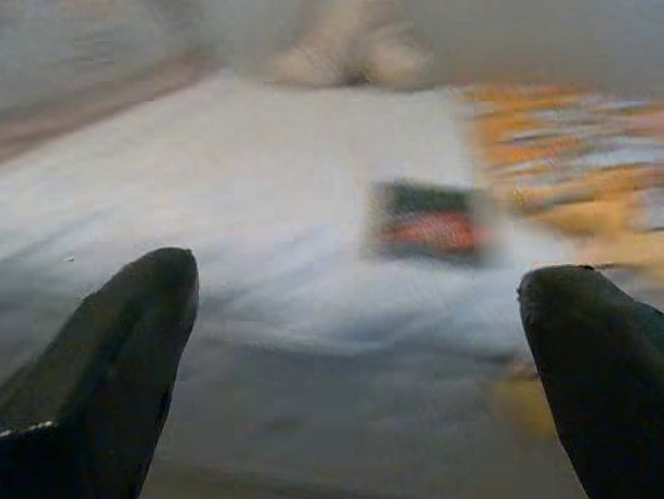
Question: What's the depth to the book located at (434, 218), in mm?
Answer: 709 millimetres

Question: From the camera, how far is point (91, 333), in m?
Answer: 0.068 metres

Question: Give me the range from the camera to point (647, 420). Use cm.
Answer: 6.7 centimetres

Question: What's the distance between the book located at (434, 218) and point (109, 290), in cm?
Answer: 65.5 centimetres

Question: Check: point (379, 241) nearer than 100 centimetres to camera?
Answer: yes

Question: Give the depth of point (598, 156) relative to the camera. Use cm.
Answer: 103.2 centimetres

